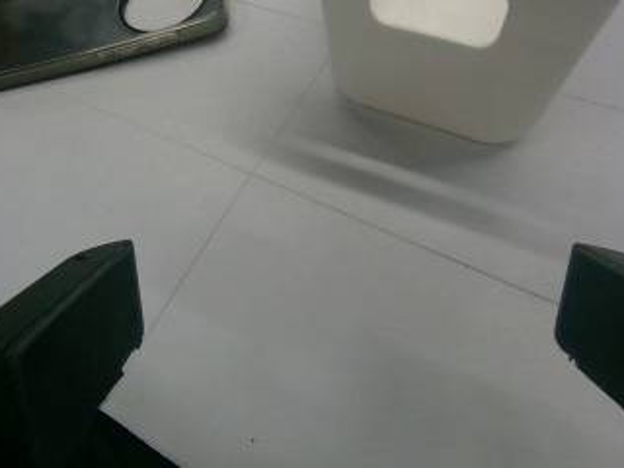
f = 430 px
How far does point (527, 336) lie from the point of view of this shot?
about 150 mm
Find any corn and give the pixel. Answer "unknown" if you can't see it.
unknown
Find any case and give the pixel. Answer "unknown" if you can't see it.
(61, 43)
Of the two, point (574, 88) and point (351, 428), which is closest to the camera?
point (351, 428)
